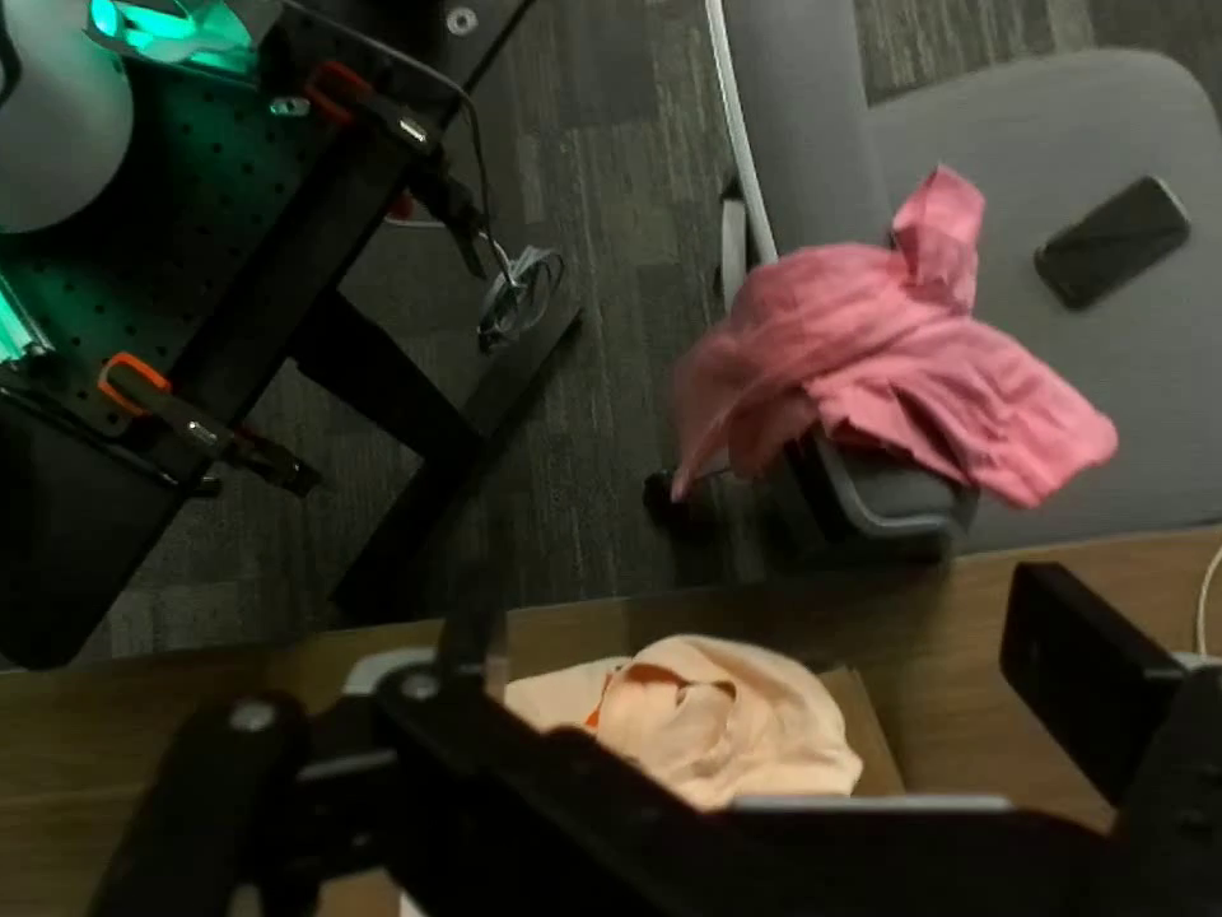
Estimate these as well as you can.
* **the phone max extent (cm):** 16.1
